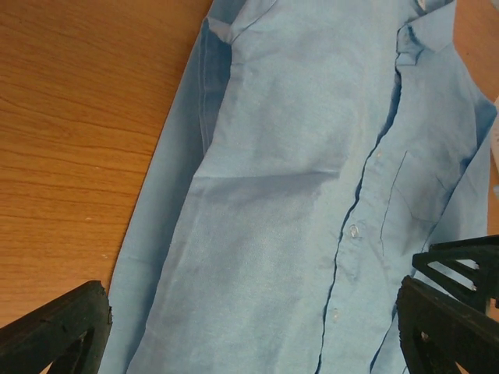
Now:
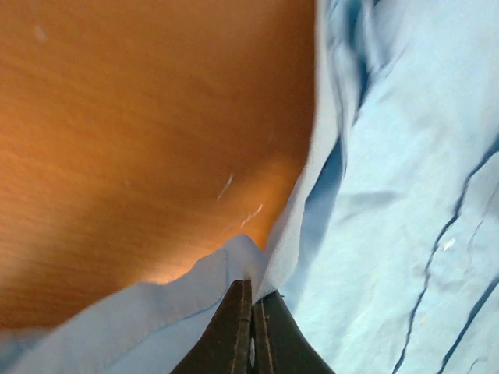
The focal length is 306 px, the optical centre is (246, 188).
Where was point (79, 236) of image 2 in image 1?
hidden
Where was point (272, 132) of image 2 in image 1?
hidden
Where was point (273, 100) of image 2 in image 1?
hidden
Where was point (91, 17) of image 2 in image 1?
[41, 116]
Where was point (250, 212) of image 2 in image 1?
hidden
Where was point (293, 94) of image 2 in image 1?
hidden
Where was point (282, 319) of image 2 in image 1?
on the gripper
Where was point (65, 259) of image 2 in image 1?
hidden
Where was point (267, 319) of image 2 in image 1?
on the gripper
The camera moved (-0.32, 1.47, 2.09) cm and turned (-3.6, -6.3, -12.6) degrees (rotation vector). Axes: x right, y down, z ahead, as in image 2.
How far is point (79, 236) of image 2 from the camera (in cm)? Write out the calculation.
In image 1: hidden, so can't triangulate
Estimated depth: about 16.9 cm
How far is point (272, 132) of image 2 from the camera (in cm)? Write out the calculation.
In image 1: hidden, so can't triangulate
Estimated depth: about 21.2 cm
